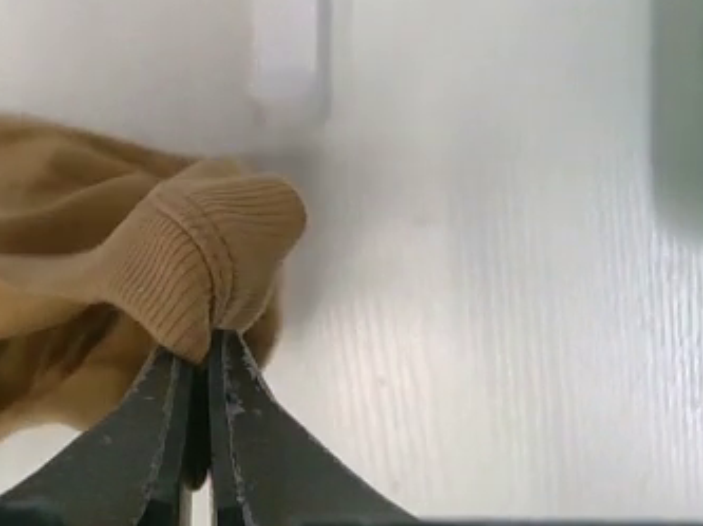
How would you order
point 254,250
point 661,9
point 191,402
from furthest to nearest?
point 661,9 > point 254,250 > point 191,402

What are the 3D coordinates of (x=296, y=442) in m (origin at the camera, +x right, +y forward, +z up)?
(-0.006, 0.096, -0.020)

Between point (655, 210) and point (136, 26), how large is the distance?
0.232 metres

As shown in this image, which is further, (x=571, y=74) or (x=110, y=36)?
(x=110, y=36)

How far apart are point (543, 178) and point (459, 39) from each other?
0.066 m

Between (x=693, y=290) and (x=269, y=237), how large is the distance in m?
0.241

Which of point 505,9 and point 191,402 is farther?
point 505,9

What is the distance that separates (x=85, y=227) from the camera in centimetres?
31.8

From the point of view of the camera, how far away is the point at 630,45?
334 mm

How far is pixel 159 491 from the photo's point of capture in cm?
7.9

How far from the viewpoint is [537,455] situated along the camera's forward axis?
0.352m

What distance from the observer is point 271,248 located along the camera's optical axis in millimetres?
145

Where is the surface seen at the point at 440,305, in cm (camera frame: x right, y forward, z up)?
(3.5, 35.4, -1.7)

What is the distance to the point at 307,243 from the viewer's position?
36.1 cm

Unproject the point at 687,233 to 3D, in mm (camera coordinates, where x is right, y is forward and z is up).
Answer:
(126, 336, 12)

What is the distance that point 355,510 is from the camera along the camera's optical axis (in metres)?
0.076

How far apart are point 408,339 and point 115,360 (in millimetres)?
124

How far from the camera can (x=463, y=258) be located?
13.80 inches

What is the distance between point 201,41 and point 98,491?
0.312m

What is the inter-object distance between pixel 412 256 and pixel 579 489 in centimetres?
11.4

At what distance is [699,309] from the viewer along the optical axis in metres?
0.337

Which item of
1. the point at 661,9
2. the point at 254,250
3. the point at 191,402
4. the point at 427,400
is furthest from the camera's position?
the point at 427,400
